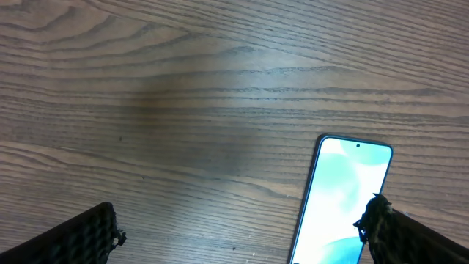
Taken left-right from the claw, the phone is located 0.112 m right.
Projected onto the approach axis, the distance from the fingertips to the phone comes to 0.122 m.
